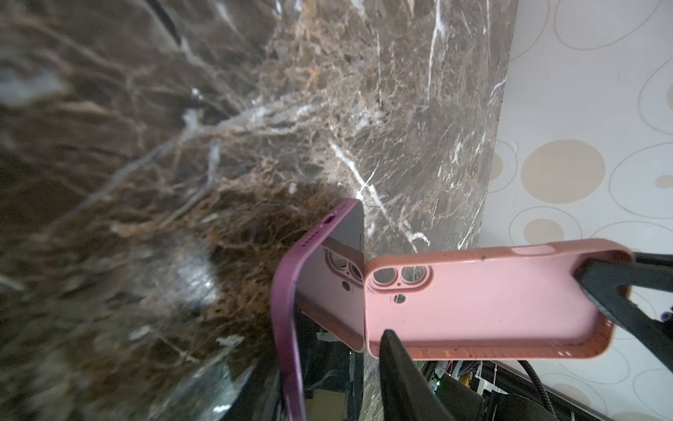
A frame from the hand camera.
**please estimate depth for the spot at (532,199)
(in millimeters) Leave out the unit.**
444

**So how far is the spot at (211,176) from the spot at (468,252)? (in millimeters) Leave out the unit.**
135

**Compute the norm of the vector from the spot at (263,193) to the spot at (406,174). (in millimeters) Leave out the unit.**
114

**Verify: the spot at (485,266) has smaller depth from the camera than the spot at (211,176). Reply YES or NO.**
NO.

**From the camera's point of view, is the spot at (406,174) or the spot at (263,193) farther away?**
spot at (406,174)

**the spot at (147,341) vs the spot at (468,252), which is further away**
spot at (468,252)

